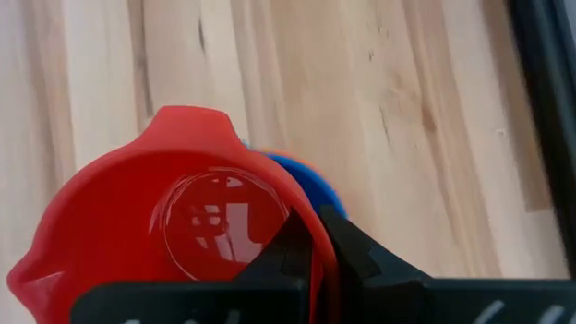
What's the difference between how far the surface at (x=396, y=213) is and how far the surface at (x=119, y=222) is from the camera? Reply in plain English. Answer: The depth of the surface at (x=396, y=213) minus the depth of the surface at (x=119, y=222) comes out to 8.6cm.
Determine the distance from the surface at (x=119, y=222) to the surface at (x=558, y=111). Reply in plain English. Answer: Measured point to point, the surface at (x=119, y=222) and the surface at (x=558, y=111) are 23.9cm apart.
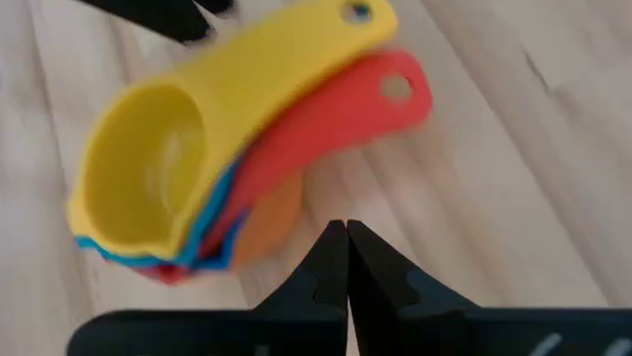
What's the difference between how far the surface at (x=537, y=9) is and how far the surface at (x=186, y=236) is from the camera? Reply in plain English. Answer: The depth of the surface at (x=537, y=9) minus the depth of the surface at (x=186, y=236) comes out to 3.5cm.
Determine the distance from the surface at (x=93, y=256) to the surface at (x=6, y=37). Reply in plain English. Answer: Measured point to point, the surface at (x=93, y=256) and the surface at (x=6, y=37) are 22.6cm apart.
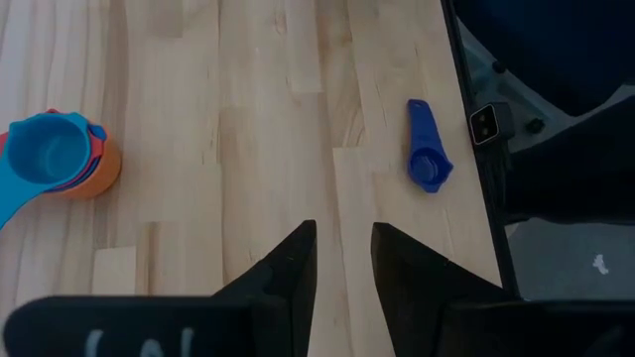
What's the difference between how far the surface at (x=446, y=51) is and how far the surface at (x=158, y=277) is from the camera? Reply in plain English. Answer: The depth of the surface at (x=446, y=51) minus the depth of the surface at (x=158, y=277) comes out to 12.9cm.
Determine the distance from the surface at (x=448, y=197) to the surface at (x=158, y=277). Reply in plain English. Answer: Measured point to point, the surface at (x=448, y=197) and the surface at (x=158, y=277) are 36.3cm apart.
